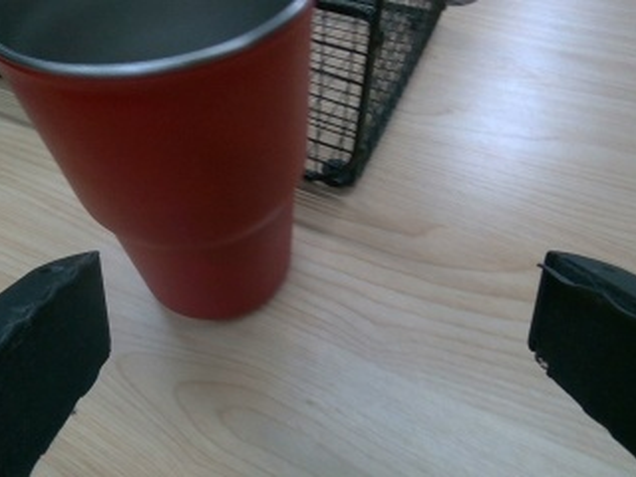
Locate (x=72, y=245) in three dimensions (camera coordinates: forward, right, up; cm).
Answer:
(21.4, -12.7, -0.4)

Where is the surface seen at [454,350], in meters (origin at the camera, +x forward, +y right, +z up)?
(0.191, 0.058, -0.048)

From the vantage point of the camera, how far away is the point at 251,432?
0.167 metres

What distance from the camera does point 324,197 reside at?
23.9cm

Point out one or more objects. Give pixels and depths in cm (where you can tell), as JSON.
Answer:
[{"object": "tumbler", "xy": [181, 189], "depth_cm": 11.3}, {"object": "basket", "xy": [358, 90]}]

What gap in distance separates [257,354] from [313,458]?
0.046 metres

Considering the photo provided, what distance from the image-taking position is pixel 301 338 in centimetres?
19.1

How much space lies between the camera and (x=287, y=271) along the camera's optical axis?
0.201 m

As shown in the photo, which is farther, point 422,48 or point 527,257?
point 422,48

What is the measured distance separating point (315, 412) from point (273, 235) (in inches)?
2.88

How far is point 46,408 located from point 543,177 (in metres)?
0.262

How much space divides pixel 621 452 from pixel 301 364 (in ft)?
0.406

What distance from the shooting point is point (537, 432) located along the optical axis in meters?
0.173

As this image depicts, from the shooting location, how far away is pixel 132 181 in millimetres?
108

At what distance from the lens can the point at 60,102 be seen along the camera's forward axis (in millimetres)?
89

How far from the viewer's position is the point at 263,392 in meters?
0.176

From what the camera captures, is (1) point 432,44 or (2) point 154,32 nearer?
(2) point 154,32

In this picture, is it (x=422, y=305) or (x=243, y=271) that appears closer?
(x=243, y=271)
